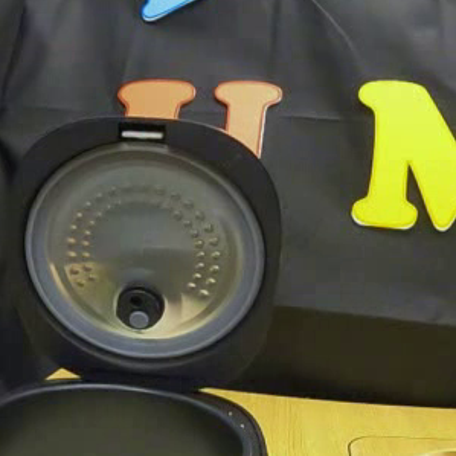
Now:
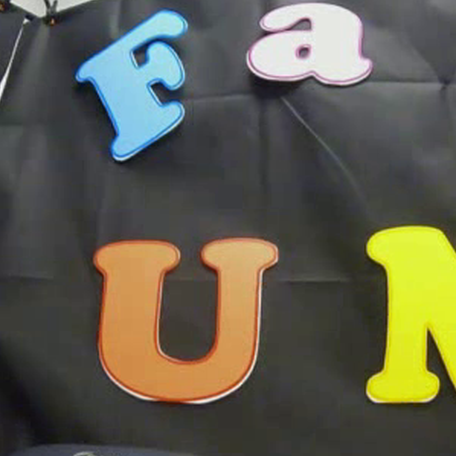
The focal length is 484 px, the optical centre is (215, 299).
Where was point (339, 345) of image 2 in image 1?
[330, 171]
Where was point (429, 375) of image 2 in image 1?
[408, 205]
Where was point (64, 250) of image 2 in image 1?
[92, 88]
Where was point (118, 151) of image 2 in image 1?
[147, 13]
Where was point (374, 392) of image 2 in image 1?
[358, 215]
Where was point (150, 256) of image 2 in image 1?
[169, 92]
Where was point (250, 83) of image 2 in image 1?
out of view
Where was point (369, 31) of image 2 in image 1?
out of view
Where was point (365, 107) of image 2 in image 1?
out of view
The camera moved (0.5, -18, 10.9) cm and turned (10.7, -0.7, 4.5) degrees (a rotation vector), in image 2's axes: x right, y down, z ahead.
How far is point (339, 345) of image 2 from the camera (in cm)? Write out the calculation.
Match in image 1: (330, 171)
Lens distortion: too large to triangulate
Depth by eye ~ 69.2 cm
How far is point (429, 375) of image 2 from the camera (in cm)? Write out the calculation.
Match in image 1: (408, 205)
Lens distortion: too large to triangulate
Depth by eye ~ 64.4 cm
